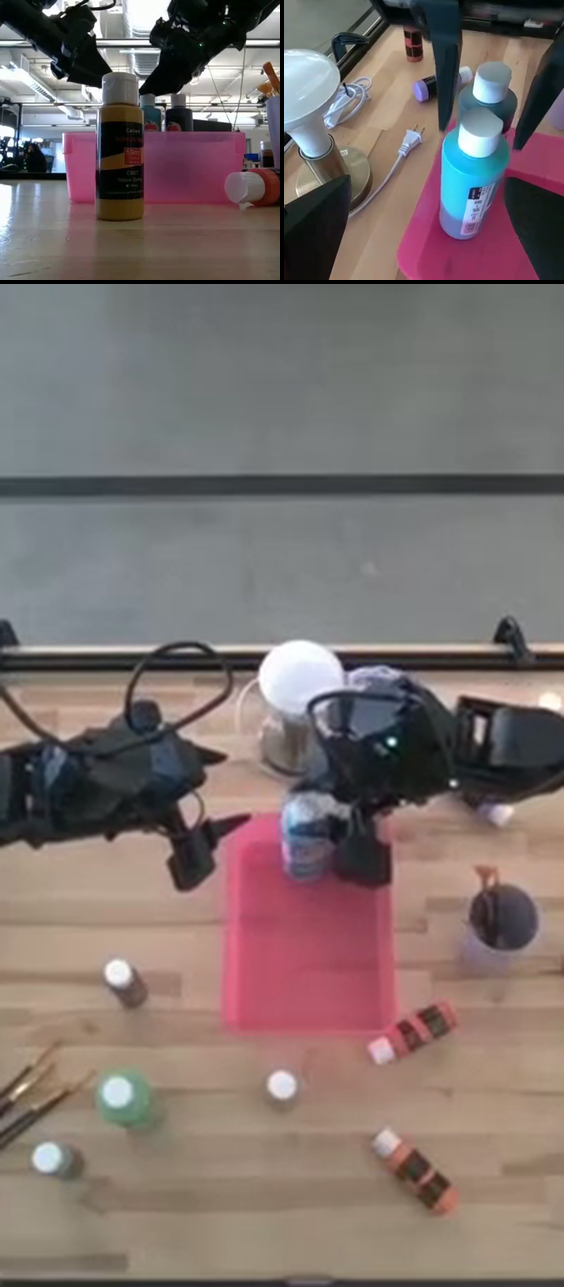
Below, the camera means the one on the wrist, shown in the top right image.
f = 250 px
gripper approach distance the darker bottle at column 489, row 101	10.5 cm.
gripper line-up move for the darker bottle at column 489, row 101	5.7 cm right and 1.7 cm up.
